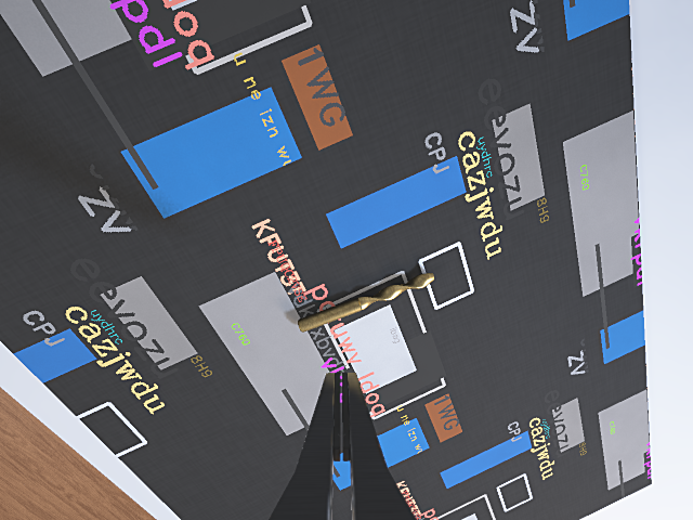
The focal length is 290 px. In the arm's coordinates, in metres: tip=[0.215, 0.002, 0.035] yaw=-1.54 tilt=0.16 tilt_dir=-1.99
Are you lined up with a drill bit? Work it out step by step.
Drill bit: pixel (361, 303)
Spot straight below the gripper: (325, 303)
Offset right in the image ≈ 0.022 m
Offset up in the image ≈ 0.001 m
Image right, in the arm's axes = (cos(yaw), sin(yaw)) = (cos(-1.54), sin(-1.54)) = (0.031, -1.000)
Image up, in the arm's axes = (-sin(yaw), cos(yaw)) = (1.000, 0.031)
Move = offset right × image right + offset up × image up = 0.022 × (0.031, -1.000) + 0.001 × (1.000, 0.031) = (0.002, -0.022) m
New position = tip + move = (0.215, 0.002) + (0.002, -0.022) = (0.217, -0.020) m
Length of the move = √(0.002² + (-0.022)²) = 0.022 m
Lined up (within 0.02 m)? 0.022 ≥ 0.02, so no
